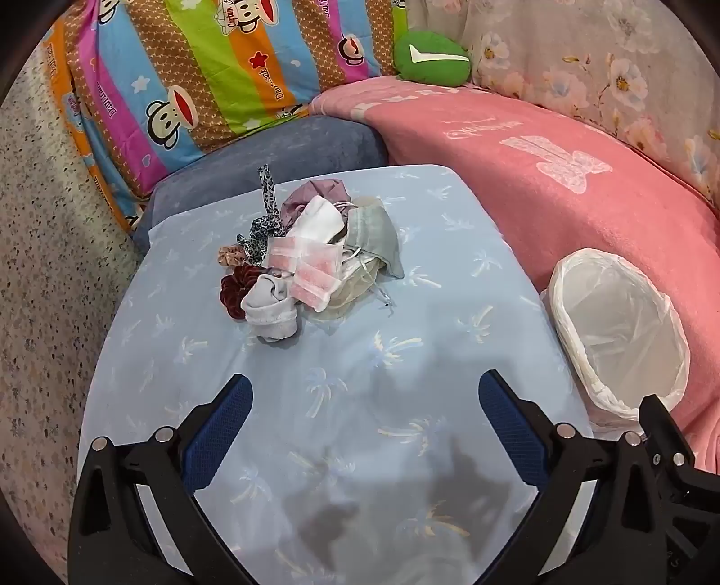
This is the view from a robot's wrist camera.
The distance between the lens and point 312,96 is 0.90m.
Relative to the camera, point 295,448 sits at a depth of 0.22m.
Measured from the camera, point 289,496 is 0.19m away.
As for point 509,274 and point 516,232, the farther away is point 516,232.
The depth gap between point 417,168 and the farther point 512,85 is 0.28m.
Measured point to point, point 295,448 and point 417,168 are 0.52m apart.
